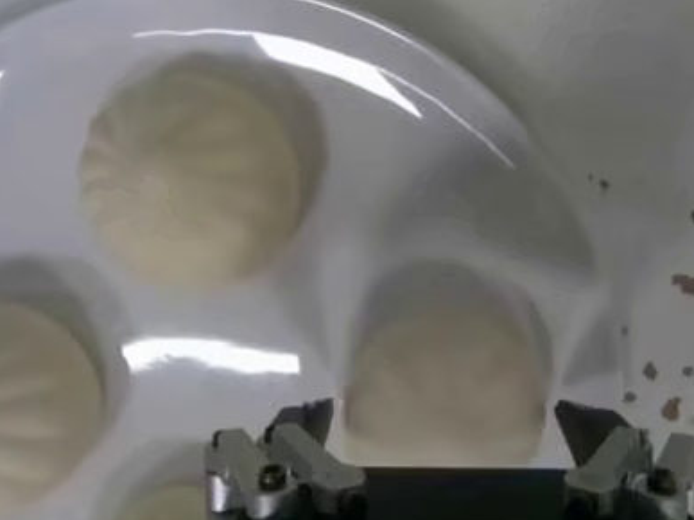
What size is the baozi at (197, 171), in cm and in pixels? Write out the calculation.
Physical size: about 8.4 cm
Edge pixels: (79, 171), (320, 171)
Apparent size = 320 - 79 = 241 px
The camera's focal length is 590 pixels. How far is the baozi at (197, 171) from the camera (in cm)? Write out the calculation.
Depth = focal length * physical size / apparent size = 590 * 8.4 / 241 = 20.6 cm
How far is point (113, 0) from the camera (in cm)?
20.7
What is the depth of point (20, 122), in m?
0.218
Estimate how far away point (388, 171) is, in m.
0.231
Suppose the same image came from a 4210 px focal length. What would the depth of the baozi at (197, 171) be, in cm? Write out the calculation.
Depth = focal length * physical size / apparent size = 4210 * 8.4 / 241 = 146.7 cm
